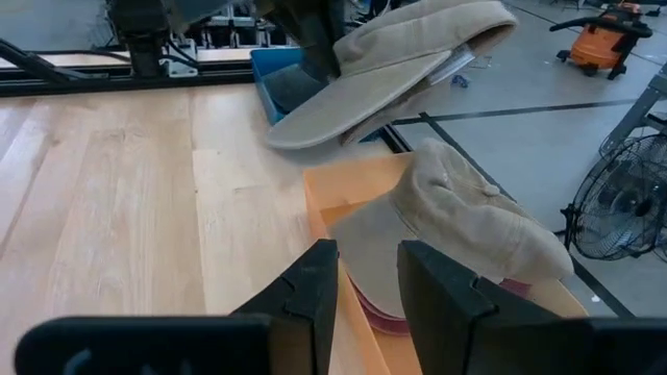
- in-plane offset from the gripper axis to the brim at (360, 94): right by 1 cm, then up by 3 cm
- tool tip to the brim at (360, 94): 16 cm
